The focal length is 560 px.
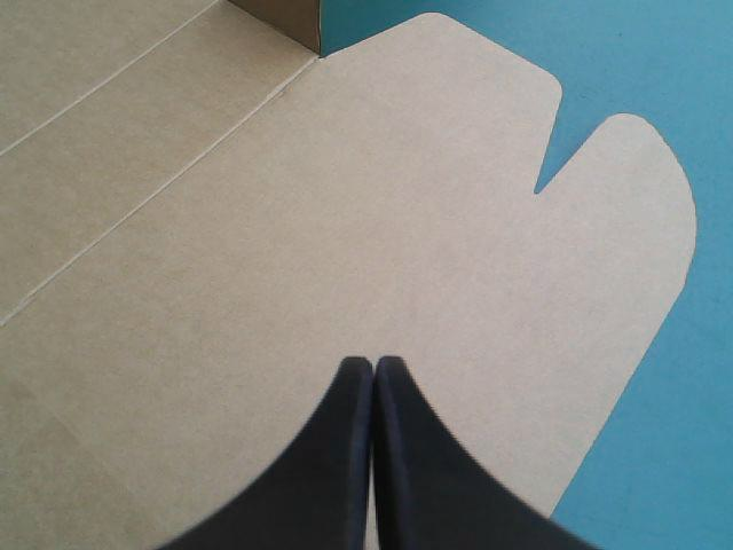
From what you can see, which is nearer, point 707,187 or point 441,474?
point 441,474

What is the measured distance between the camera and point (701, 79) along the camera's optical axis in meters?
0.415

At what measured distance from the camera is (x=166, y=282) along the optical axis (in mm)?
320

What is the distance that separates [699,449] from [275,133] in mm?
302

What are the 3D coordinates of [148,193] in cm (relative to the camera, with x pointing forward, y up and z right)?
(34.7, 3.4, -13.2)

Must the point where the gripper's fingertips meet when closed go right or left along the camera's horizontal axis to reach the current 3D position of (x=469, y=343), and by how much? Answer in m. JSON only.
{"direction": "right", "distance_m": 0.056}

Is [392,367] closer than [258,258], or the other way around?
[392,367]

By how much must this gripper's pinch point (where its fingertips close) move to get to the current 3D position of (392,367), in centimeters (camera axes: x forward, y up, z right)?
(-1.0, 0.8, 0.4)

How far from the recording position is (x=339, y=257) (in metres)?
0.333

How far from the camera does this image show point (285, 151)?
1.204 feet

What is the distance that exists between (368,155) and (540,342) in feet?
0.516

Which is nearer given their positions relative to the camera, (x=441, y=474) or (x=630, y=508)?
(x=441, y=474)

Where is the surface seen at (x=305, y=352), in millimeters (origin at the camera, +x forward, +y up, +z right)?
(304, -56, -32)

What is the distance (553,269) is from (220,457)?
0.694ft

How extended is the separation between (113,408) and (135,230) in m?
0.103

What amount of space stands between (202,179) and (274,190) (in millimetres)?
46

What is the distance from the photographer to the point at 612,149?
381 mm

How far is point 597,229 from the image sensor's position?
351mm

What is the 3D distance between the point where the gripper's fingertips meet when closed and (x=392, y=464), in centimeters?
4.2

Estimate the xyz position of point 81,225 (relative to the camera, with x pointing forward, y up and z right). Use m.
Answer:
(0.334, 0.014, -0.166)

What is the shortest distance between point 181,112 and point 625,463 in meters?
0.333

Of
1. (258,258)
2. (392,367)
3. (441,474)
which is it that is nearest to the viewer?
(441,474)

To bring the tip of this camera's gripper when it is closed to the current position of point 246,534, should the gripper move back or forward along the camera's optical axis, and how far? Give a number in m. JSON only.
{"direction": "back", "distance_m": 0.061}

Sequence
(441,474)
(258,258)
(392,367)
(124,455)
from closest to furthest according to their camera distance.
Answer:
(441,474), (392,367), (124,455), (258,258)

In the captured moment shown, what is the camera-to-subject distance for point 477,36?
1.400 feet

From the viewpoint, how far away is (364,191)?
0.356 metres

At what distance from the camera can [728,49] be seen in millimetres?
431
